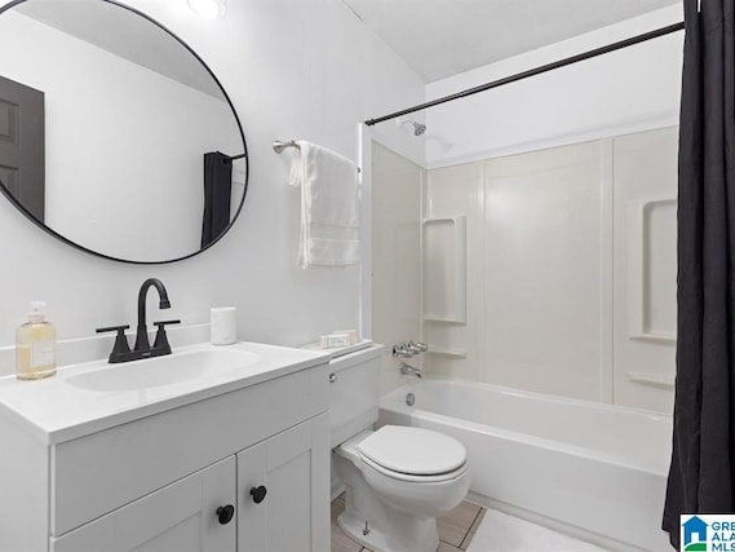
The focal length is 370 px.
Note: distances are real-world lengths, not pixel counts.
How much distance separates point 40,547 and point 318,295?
4.19 ft

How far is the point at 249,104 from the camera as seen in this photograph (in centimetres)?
145

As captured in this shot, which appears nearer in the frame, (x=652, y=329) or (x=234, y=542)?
(x=234, y=542)

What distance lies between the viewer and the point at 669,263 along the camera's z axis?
1959mm

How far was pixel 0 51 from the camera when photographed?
34.2 inches

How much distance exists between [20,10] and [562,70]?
2.51 metres

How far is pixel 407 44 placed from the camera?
7.41ft

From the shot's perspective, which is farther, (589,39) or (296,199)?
(589,39)

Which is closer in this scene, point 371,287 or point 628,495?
point 628,495

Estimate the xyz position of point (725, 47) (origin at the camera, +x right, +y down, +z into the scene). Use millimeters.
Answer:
(984, -630, 1035)

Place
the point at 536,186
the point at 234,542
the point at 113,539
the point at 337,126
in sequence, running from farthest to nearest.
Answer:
the point at 536,186
the point at 337,126
the point at 234,542
the point at 113,539

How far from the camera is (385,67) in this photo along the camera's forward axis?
7.38 ft

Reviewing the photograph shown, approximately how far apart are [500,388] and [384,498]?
131cm

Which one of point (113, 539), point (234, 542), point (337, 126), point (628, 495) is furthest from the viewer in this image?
point (337, 126)

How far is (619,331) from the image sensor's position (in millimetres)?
2082

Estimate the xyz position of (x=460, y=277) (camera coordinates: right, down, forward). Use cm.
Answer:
(64, 1, 256)

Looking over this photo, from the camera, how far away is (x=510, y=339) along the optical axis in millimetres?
2400

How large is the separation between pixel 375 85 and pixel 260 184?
110cm

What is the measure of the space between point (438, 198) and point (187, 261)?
1898 mm

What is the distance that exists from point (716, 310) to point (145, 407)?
138 cm

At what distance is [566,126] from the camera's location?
2.24m

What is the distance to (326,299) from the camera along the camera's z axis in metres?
1.83

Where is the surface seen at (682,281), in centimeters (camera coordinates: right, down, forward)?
(92, 1, 109)
